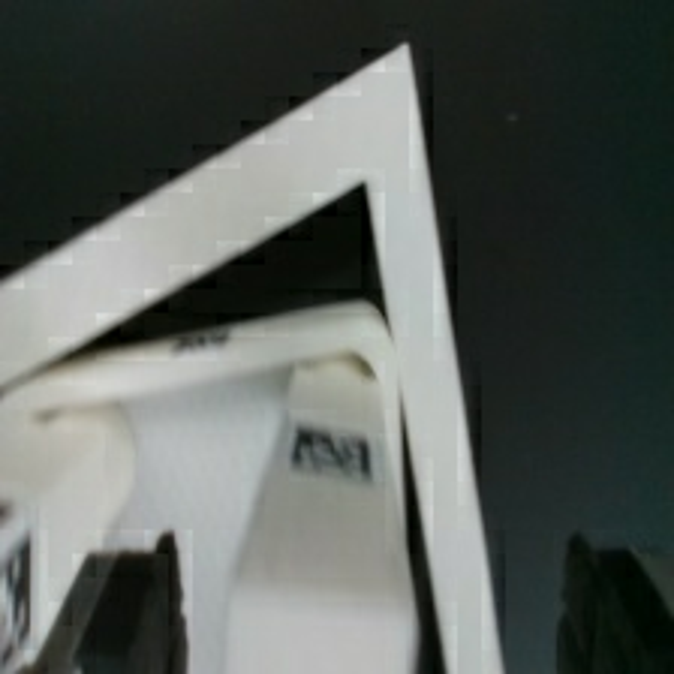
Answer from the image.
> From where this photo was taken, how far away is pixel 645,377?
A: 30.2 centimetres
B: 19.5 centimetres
B
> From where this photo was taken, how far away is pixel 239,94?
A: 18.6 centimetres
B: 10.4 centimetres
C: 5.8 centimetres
A
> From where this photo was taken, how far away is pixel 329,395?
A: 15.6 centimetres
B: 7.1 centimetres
A
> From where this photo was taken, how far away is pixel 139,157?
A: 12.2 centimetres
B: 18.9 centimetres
B
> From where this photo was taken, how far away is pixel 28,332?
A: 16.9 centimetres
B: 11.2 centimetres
A
